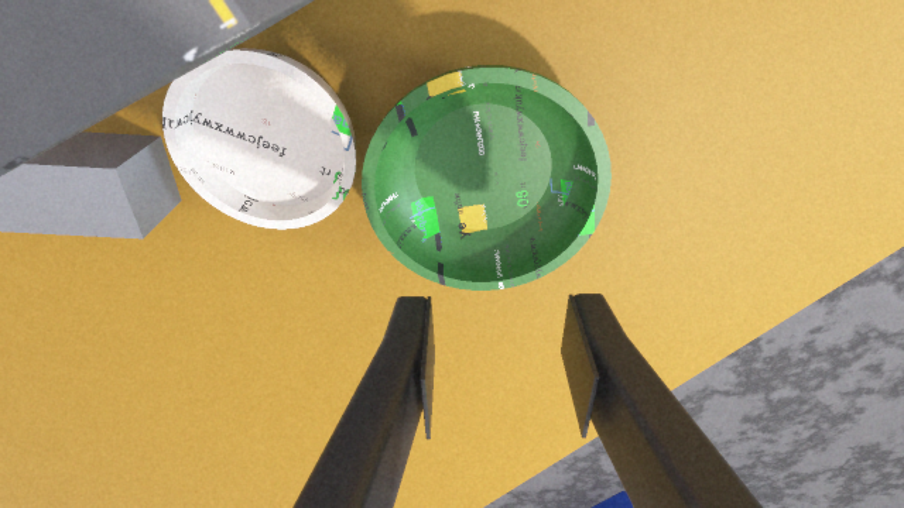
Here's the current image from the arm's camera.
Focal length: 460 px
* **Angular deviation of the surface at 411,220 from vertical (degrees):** 43 deg
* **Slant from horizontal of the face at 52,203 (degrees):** 0 deg
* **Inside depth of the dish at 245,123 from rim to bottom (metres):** 0.010 m
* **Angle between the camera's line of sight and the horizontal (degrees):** 54 deg
